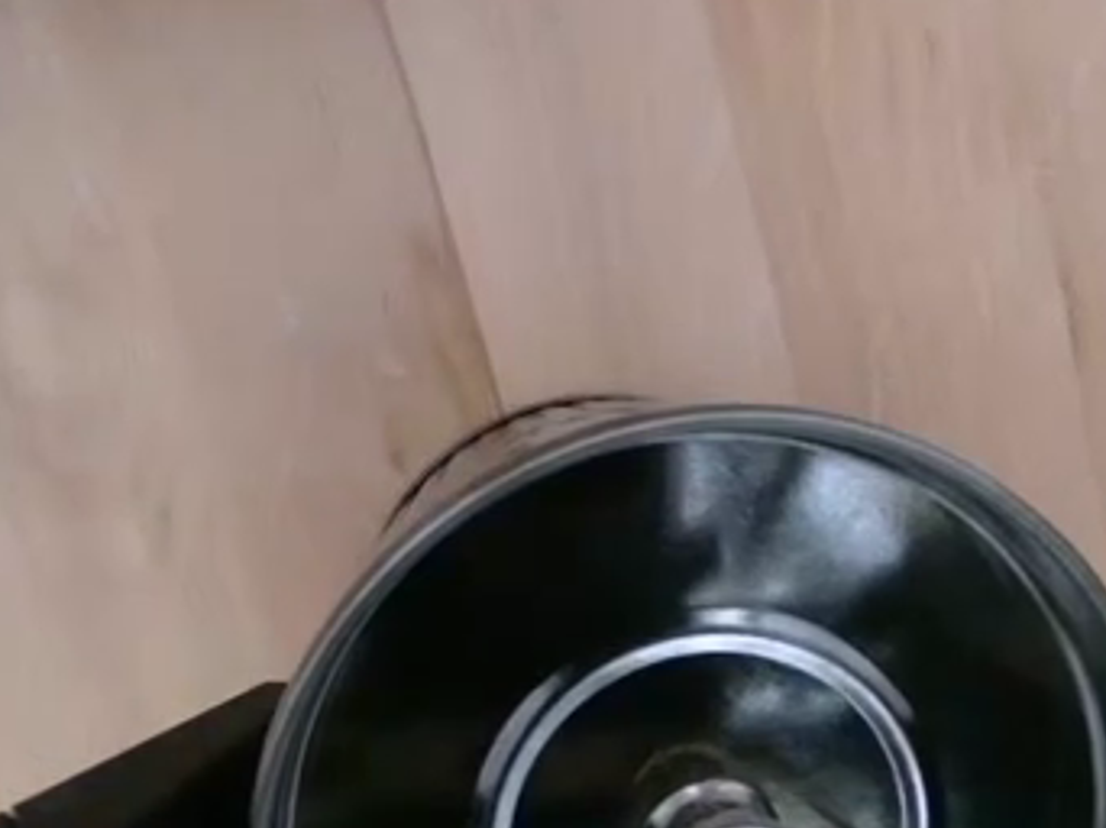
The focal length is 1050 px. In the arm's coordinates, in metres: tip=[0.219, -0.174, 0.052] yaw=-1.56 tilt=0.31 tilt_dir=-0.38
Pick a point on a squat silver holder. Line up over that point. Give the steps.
Squat silver holder: pixel (716, 787)
Spot straight below the gripper: (690, 739)
Gap right in the image ≈ -0.004 m
Gap up in the image ≈ 0.003 m
Image right, in the arm's axes = (cos(yaw), sin(yaw)) = (cos(-1.56), sin(-1.56)) = (0.011, -1.000)
Image up, in the arm's axes = (-sin(yaw), cos(yaw)) = (1.000, 0.011)
Move = gap right × image right + gap up × image up = -0.004 × (0.011, -1.000) + 0.003 × (1.000, 0.011) = (0.003, 0.004) m
Goal = tip + move = (0.219, -0.174) + (0.003, 0.004) = (0.222, -0.170) m
Distance to move = √(0.003² + 0.004²) = 0.005 m
Lined up before moving (within 0.02 m)? 0.005 < 0.02, so yes
